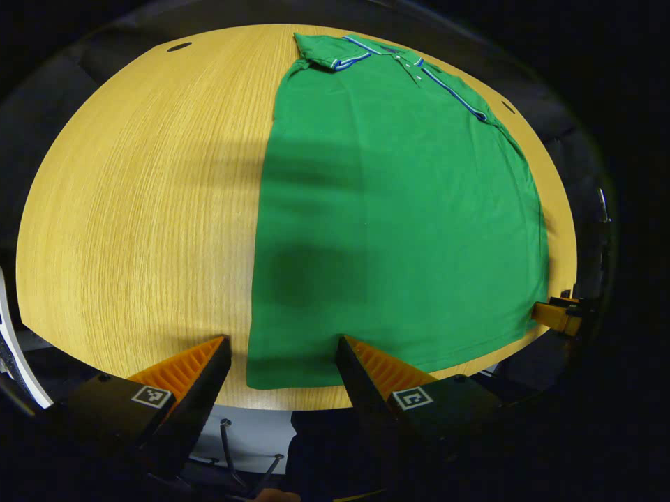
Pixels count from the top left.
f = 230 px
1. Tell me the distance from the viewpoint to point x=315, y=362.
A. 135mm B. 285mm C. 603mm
A
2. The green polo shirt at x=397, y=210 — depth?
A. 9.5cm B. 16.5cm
B
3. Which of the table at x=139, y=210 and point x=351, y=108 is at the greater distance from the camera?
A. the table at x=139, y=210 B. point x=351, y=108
B
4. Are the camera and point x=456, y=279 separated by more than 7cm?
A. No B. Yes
B
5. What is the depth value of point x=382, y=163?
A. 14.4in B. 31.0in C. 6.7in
C
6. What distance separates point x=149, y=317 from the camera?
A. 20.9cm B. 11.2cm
B
